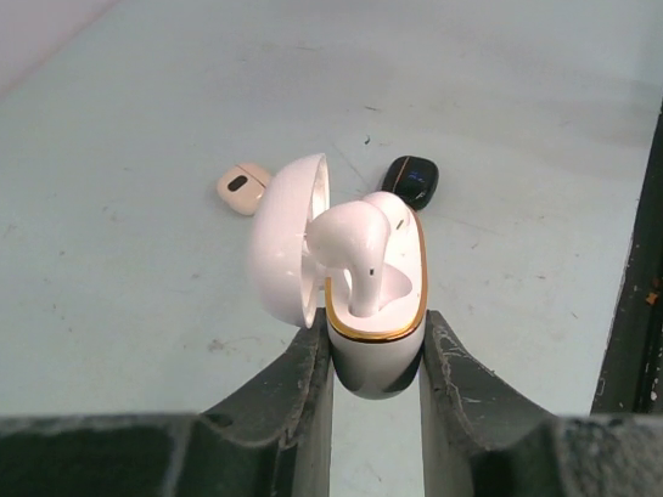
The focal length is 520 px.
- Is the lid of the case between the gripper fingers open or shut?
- The lid is open.
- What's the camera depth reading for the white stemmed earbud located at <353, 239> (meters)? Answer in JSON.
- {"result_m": 0.107}
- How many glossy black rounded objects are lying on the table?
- One
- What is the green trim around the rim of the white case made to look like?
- The trim is gold, not green.
